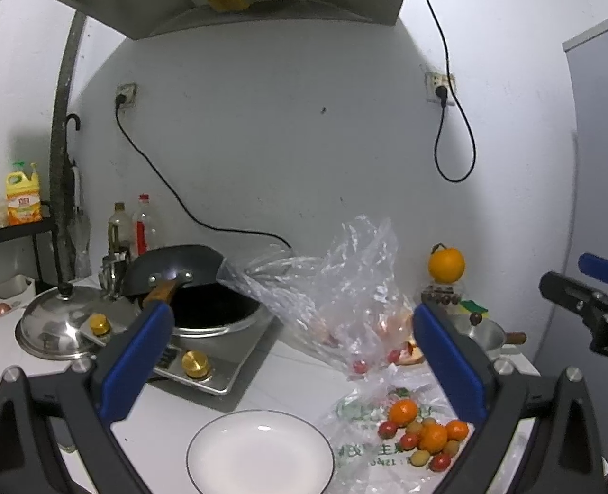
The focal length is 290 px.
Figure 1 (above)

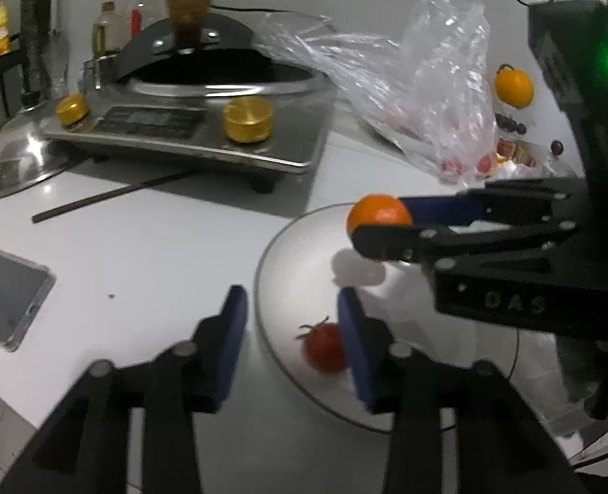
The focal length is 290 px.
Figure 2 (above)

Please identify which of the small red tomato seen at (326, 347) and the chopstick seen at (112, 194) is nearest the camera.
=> The small red tomato.
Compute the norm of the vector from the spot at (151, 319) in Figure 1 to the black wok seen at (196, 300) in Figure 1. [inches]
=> 19.0 inches.
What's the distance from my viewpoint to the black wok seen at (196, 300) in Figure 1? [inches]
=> 21.5 inches.
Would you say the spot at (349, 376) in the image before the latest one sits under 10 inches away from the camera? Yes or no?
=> No.
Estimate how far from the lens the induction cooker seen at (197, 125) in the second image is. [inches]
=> 8.8 inches.
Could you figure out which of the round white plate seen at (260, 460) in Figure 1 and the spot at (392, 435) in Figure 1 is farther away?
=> The spot at (392, 435) in Figure 1.
